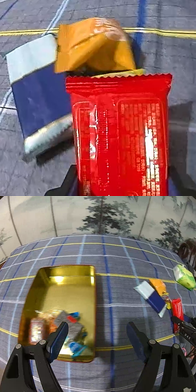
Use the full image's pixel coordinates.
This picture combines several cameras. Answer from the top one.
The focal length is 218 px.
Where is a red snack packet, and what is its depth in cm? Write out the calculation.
Position in the image: (122, 151)
Endpoints: (76, 173), (168, 170)
Apparent span = √((168 - 76)² + (173 - 170)²) = 92 px
True span ≈ 4.5 cm
Depth = focal length × true span / apparent span = 218 × 4.5 / 92 = 10.7 cm
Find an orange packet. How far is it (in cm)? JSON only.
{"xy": [96, 49], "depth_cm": 15.9}
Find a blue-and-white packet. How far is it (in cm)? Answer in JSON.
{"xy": [39, 98], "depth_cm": 15.3}
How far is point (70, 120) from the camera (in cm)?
13.9
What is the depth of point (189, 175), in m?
0.128
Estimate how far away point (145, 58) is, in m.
0.188
